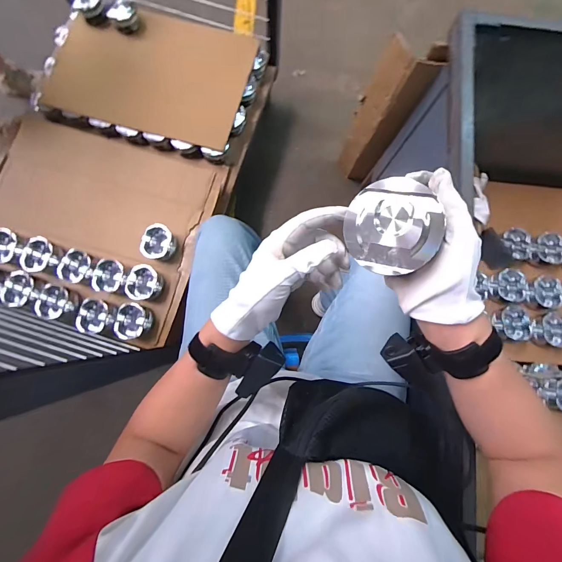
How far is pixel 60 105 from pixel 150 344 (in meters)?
0.787

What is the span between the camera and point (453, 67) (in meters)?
0.517

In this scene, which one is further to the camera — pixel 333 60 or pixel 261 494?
pixel 333 60

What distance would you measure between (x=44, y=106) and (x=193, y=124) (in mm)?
441

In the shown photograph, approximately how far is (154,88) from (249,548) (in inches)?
49.00

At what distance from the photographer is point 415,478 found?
35.8 centimetres

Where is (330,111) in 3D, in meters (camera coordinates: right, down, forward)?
(0.188, -0.641, 1.198)

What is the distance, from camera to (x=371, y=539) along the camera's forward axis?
221 millimetres

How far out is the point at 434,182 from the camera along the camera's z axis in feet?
0.932

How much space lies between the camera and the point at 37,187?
3.081ft

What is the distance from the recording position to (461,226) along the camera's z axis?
0.268m

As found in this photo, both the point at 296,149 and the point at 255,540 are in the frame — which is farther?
the point at 296,149

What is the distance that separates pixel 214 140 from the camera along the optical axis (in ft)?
3.948

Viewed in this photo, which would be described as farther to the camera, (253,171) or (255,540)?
(253,171)

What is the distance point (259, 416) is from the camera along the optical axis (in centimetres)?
41.3

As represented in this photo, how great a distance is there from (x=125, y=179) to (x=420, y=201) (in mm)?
951

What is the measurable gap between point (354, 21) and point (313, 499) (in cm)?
155.6

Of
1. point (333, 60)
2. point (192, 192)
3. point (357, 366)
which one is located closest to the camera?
point (357, 366)

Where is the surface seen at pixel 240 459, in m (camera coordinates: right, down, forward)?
(-0.034, 0.151, 0.269)

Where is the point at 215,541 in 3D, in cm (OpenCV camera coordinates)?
(-4.2, 16.8, 20.4)

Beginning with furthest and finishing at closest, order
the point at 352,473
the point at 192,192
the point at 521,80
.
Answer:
the point at 192,192 > the point at 521,80 > the point at 352,473

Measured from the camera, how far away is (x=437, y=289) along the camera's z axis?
280 millimetres

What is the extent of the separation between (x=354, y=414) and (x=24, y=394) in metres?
0.364
